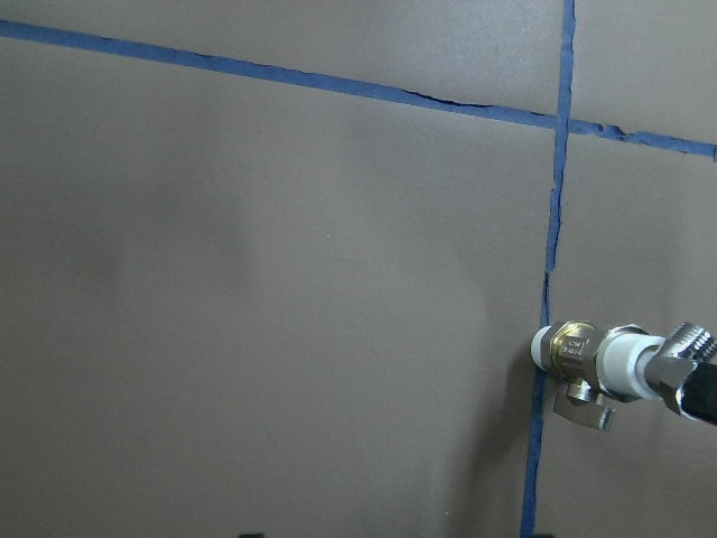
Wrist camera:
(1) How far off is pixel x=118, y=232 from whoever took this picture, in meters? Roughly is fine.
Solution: I'd say 0.31m.
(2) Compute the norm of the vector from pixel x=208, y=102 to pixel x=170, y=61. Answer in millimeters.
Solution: I'd say 34mm.
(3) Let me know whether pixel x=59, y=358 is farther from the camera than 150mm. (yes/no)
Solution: yes
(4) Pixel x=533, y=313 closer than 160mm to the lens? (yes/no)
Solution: no
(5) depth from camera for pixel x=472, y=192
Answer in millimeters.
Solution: The camera is 353mm from pixel x=472, y=192.
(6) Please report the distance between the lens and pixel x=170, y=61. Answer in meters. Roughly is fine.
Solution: The camera is 0.32m from pixel x=170, y=61.
